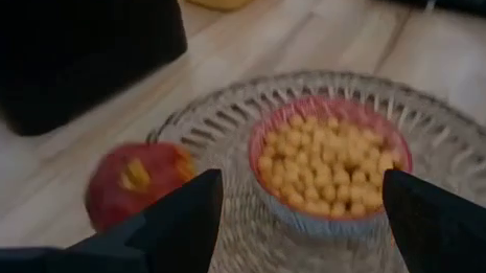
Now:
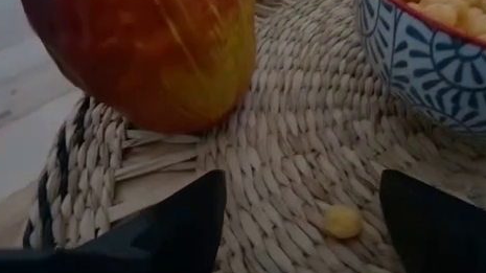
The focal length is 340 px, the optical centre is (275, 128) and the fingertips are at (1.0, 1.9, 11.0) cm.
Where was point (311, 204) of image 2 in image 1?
out of view
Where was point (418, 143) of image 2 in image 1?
[295, 234]
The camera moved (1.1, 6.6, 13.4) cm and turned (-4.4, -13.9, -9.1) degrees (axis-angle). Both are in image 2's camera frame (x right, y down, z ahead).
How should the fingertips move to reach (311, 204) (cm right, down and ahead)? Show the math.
Match in image 1: out of view, so can't triangulate
Estimated depth ≈ 12.9 cm
Right of the camera = (x - centre x) · depth / focal length = (311 - 275) · 12.9 / 340 = 1.4 cm
Down from the camera = (y - centre y) · depth / focal length = (204 - 128) · 12.9 / 340 = 2.9 cm
From the fingertips = (right, down, depth) - fingertips = (1.4, 2.9, 12.9) - (1.0, 1.9, 11.0) = (0.4, 1.0, 1.9) cm
Would closing now pinch that exact spot? maybe
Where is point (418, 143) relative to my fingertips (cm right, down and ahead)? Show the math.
Match in image 1: (295, 234)
Lens distortion: small
Corrected for the turn = (295, 234) rotated by (4.4, 13.9, 9.1) degrees = (363, 218)
Disparity in y = 218 - 143 = 75 px
Pixels from centre = 218 - 128 = 90 px
Depth = (focal length · move down - pixels from centre · move ahead) / disparity = (340 · 6.6 - 90 · 13.4) / 75 = (2244 - 1206) / 75 = 1038 / 75 = 13.8 cm
Right of the camera = (x - centre x) · depth / focal length = (418 - 275) · 13.8 / 340 = 5.8 cm
Down from the camera = (y - centre y) · depth / focal length = (143 - 128) · 13.8 / 340 = 0.6 cm
From the fingertips = (right, down, depth) - fingertips = (5.8, 0.6, 13.8) - (1.0, 1.9, 11.0) = (4.8, -1.3, 2.8) cm
Would closing now pinch that exact spot? no
